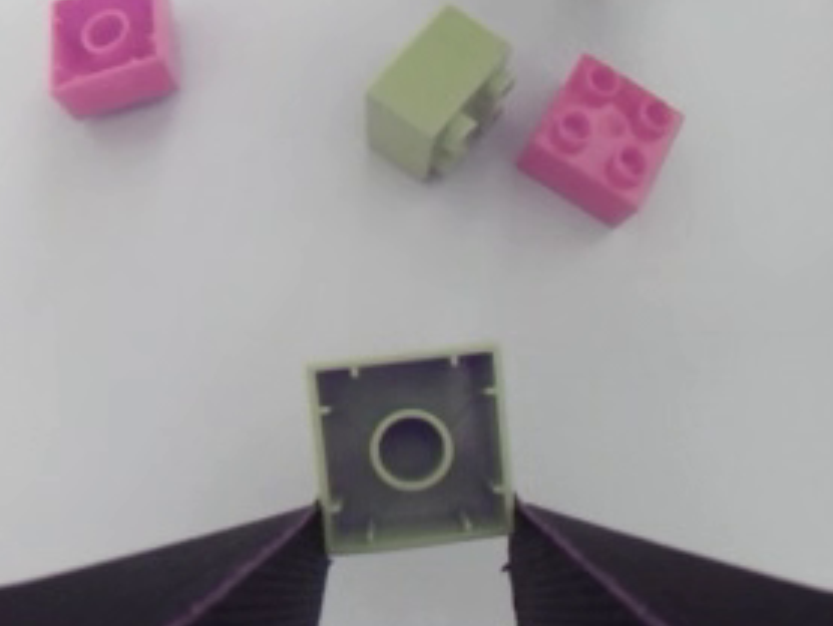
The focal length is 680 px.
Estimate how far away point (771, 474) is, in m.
0.170
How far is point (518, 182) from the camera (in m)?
0.175
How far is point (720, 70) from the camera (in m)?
0.184
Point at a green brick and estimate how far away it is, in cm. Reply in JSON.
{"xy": [407, 452], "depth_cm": 10.7}
